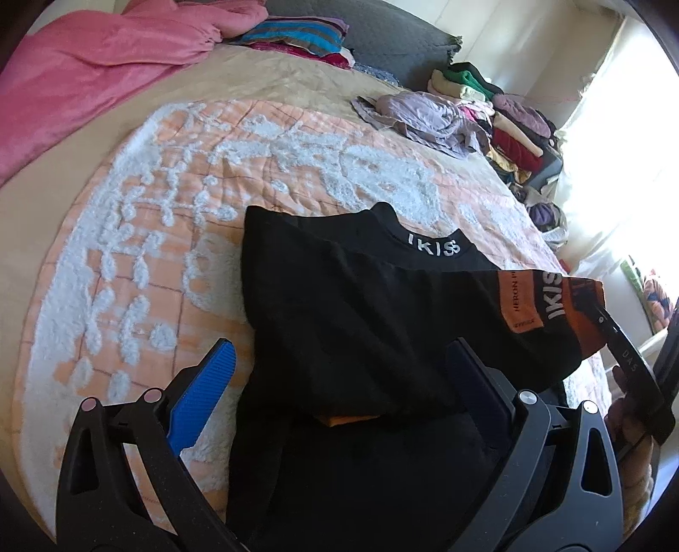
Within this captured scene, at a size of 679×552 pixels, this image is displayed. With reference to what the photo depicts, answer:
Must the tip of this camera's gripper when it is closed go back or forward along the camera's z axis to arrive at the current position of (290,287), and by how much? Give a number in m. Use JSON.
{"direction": "forward", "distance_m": 0.051}

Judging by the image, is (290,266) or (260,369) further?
(290,266)

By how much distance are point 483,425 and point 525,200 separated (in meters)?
1.710

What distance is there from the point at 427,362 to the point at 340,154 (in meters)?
0.330

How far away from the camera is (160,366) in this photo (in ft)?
0.437

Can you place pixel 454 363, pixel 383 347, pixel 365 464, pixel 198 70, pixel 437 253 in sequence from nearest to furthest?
pixel 454 363, pixel 365 464, pixel 383 347, pixel 437 253, pixel 198 70

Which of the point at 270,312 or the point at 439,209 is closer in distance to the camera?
the point at 270,312

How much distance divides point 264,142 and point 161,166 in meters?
0.153

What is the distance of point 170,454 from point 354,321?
0.149m

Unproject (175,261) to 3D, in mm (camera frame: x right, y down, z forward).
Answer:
(-129, -8, 179)

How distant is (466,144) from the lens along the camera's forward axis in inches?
27.90

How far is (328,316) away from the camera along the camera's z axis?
6.96 inches

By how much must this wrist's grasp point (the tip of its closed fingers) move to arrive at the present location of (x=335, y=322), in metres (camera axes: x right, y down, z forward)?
(-0.002, 0.000, 0.045)

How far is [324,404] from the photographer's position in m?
0.134

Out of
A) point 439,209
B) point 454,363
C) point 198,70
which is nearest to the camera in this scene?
point 454,363

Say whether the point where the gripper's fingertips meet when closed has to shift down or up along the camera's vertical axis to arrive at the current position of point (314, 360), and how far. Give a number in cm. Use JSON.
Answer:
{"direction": "down", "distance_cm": 2.0}

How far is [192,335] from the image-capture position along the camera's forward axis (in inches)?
6.12

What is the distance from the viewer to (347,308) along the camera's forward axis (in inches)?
7.30

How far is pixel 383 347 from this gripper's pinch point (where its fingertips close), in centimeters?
5.5

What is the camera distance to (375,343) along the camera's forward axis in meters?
0.173

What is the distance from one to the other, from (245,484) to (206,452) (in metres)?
0.034

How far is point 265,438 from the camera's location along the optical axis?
121 mm

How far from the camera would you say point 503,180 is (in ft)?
4.829

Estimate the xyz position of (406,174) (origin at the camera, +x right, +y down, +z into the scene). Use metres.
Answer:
(0.120, -0.171, 0.430)

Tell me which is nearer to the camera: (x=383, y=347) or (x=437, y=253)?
(x=383, y=347)

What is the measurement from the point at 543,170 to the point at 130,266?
214.6 cm

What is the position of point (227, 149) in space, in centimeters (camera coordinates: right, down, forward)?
(-14.4, -15.7, 29.0)
